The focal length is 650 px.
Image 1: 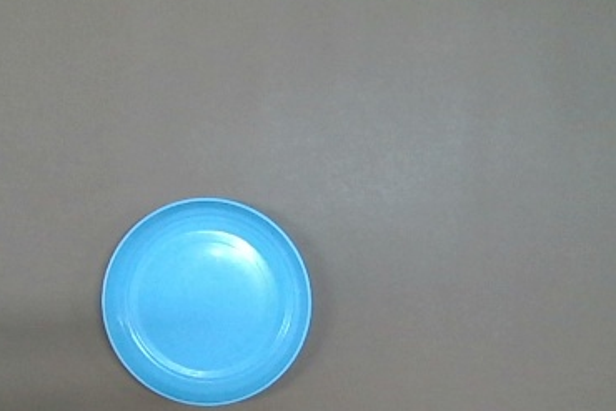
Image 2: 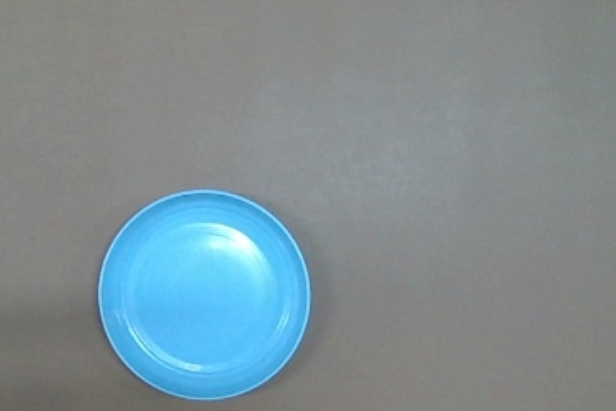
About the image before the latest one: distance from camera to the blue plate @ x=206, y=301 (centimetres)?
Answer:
The camera is 62.6 cm from the blue plate @ x=206, y=301.
